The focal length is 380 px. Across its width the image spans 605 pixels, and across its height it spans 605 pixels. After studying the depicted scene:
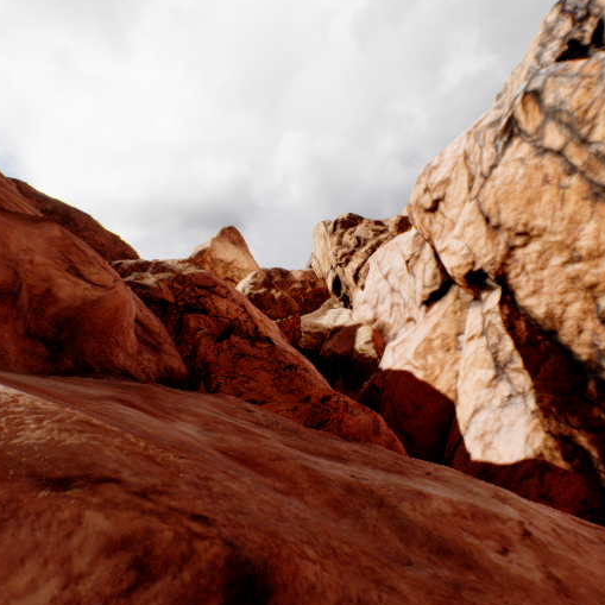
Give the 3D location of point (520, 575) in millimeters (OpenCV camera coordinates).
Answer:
(2179, 2749, 3769)

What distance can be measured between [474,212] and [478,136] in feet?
11.6

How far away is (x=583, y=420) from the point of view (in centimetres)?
1430

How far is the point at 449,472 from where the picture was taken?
25.2ft

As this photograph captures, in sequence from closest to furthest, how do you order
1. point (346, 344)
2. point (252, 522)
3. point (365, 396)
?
point (252, 522) → point (365, 396) → point (346, 344)

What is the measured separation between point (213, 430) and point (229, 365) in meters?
12.2

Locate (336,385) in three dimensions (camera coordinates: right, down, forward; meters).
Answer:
(3.81, 9.38, 42.30)

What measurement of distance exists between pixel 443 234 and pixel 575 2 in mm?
10057

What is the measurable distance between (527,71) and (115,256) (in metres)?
31.8

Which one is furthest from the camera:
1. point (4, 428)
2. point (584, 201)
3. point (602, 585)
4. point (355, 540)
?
point (584, 201)

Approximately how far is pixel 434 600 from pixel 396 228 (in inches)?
1818

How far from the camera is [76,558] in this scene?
163cm

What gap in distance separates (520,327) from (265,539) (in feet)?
55.2

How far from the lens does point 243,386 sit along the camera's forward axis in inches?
590

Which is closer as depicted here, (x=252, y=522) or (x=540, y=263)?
(x=252, y=522)

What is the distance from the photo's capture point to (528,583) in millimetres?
3693

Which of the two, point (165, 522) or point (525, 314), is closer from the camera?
point (165, 522)

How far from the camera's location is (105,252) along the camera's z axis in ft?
110

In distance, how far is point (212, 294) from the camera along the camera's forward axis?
21014 mm

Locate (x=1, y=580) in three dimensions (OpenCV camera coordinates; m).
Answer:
(-1.24, 1.15, 1.49)

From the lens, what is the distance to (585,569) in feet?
14.1

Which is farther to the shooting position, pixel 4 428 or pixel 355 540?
pixel 355 540

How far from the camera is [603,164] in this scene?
528 inches
